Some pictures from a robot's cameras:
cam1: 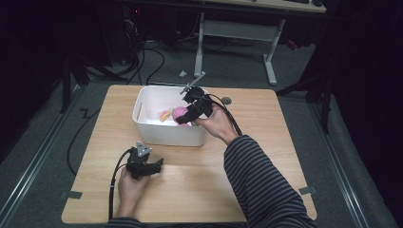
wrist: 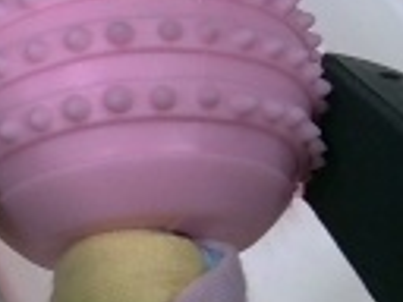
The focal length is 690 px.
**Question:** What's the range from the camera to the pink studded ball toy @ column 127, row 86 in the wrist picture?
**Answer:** Close to 7.7 cm.

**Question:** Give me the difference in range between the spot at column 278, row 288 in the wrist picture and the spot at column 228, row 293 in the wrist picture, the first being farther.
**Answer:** By about 17.5 cm.

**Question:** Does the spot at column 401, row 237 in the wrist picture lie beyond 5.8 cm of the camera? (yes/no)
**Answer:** Yes.

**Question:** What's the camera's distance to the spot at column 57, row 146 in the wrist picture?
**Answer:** Approximately 7.8 cm.

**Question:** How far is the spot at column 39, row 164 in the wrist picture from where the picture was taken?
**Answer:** It's roughly 7.8 cm from the lens.

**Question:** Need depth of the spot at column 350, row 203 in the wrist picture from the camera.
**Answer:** The spot at column 350, row 203 in the wrist picture sits about 9.6 cm away.

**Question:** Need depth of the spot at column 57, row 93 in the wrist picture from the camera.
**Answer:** About 7.7 cm from the camera.

